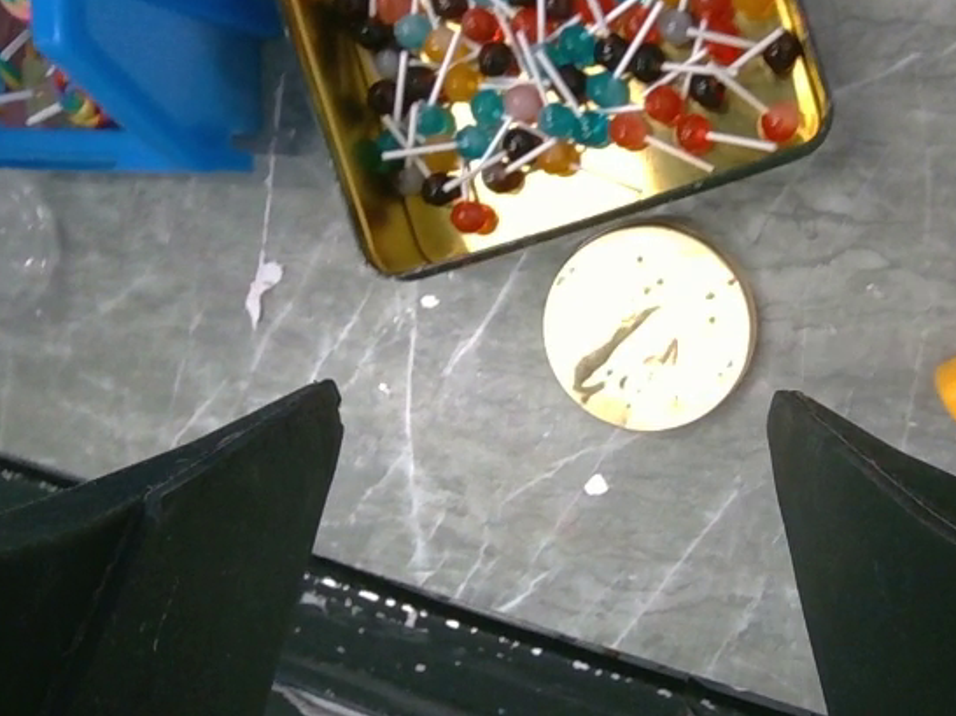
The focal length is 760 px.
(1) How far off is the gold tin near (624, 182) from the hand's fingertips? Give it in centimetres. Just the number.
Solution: 17
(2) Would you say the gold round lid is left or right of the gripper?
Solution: right
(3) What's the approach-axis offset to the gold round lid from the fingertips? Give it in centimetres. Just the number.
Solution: 11
